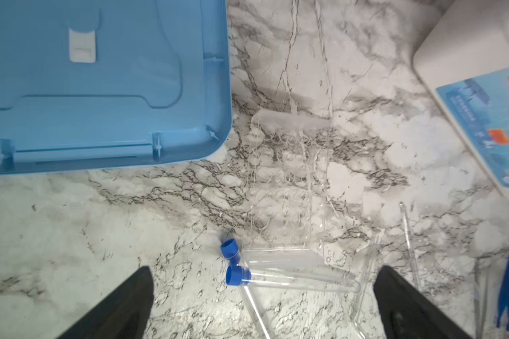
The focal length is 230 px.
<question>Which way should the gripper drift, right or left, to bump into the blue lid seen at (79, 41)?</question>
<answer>left</answer>
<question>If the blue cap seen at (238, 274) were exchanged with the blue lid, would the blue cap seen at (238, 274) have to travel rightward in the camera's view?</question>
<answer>no</answer>
